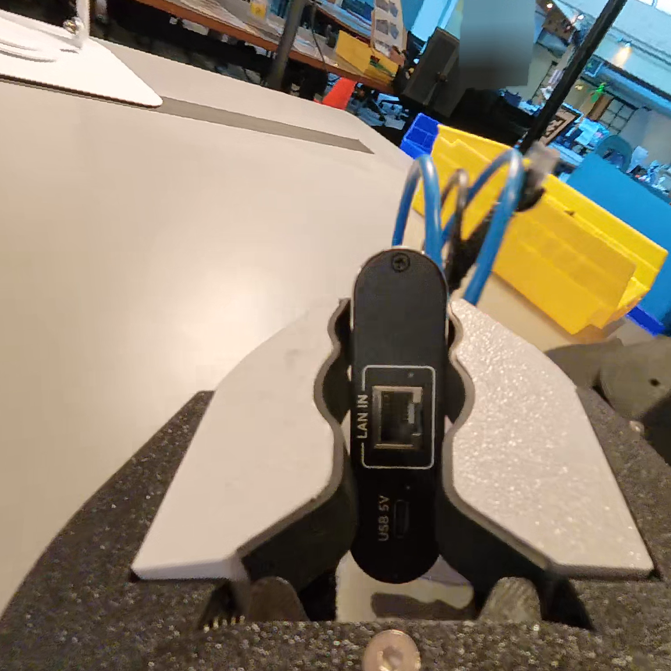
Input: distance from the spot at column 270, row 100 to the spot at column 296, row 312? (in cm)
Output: Looks like 52.8 centimetres.
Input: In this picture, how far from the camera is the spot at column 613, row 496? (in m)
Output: That's 0.066 metres.
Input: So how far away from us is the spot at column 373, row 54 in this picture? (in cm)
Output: I'd say 246.0 centimetres.
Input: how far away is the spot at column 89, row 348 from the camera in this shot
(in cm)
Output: Depth: 23.3 centimetres.
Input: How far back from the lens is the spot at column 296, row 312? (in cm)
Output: 32.0 centimetres or so.
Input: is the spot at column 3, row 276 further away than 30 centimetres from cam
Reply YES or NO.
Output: NO
